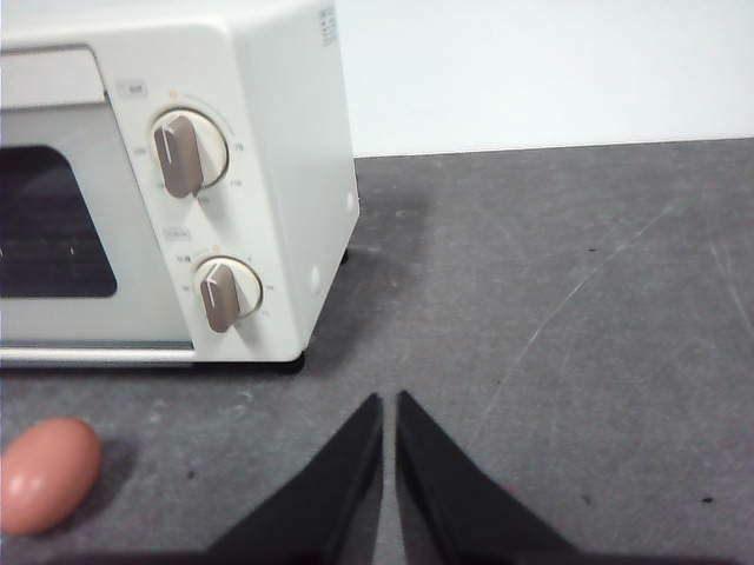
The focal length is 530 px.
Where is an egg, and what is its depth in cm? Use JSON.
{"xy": [51, 464], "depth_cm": 24.5}
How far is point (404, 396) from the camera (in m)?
0.12
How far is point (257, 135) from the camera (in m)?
0.24
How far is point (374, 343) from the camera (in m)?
0.36
